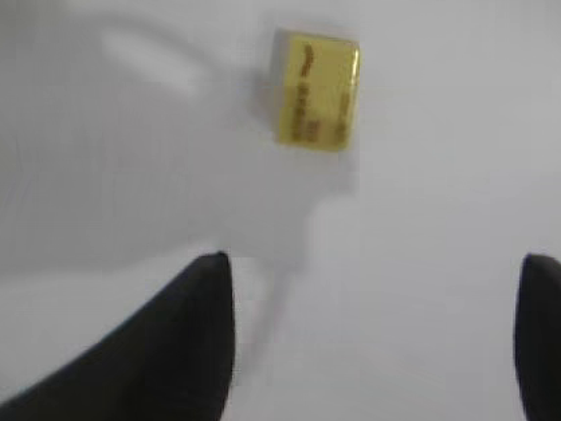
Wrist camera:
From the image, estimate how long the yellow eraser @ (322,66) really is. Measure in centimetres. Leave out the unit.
3.0

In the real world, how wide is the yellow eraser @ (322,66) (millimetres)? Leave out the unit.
20

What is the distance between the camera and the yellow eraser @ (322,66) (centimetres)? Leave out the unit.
18.0

